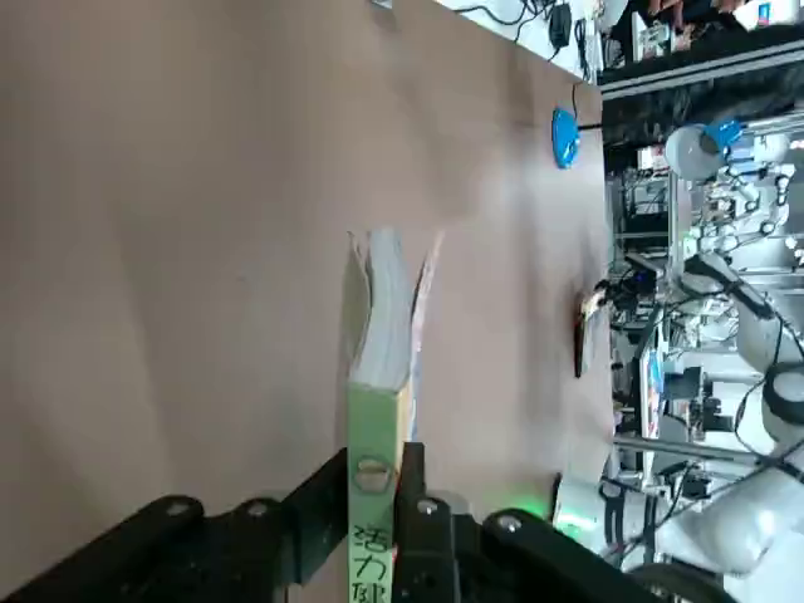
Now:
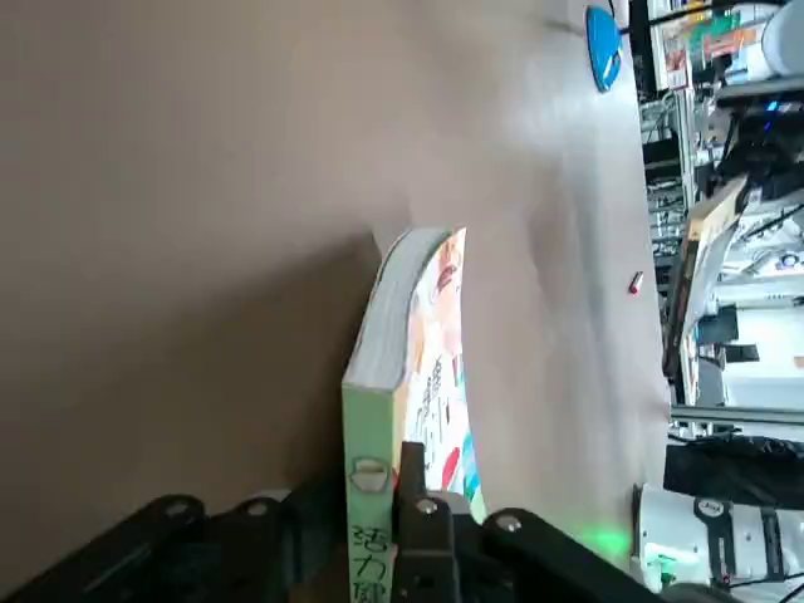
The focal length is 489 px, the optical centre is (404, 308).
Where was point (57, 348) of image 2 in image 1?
[274, 241]
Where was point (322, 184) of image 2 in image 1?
[361, 203]
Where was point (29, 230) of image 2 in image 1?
[273, 202]
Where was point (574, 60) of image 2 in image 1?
[536, 146]
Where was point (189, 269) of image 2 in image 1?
[311, 226]
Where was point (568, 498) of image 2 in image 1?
[487, 434]
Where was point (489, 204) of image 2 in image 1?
[450, 229]
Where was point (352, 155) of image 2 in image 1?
[376, 192]
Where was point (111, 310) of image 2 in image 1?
[288, 234]
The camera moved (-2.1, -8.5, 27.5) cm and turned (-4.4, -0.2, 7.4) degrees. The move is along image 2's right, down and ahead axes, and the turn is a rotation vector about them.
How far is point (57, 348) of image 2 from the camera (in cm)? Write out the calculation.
Match in image 1: (274, 241)
Lens distortion: small
Without the rotation = (274, 241) rotated by (4.4, 0.2, -7.4) degrees = (264, 220)
Parallax in x = 264 − 57 = 207 px
Pixels from centre = 264 − 404 = -140 px
Depth = (focal length × move right − pixels from centre × move ahead) ÷ parallax = (489 × (-2.1) − (-140) × 27.5) ÷ 207 = (-1026.9 − (-3850)) ÷ 207 = 2823.1 ÷ 207 = 13.6 cm
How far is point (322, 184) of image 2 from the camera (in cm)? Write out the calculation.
Match in image 1: (361, 203)
Lens distortion: small
Without the rotation = (361, 203) rotated by (4.4, 0.2, -7.4) degrees = (346, 170)
Parallax in x = 346 − 322 = 24 px
Pixels from centre = 346 − 404 = -58 px
Depth = (focal length × move right − pixels from centre × move ahead) ÷ parallax = (489 × (-2.1) − (-58) × 27.5) ÷ 24 = (-1026.9 − (-1595)) ÷ 24 = 568.1 ÷ 24 = 23.7 cm
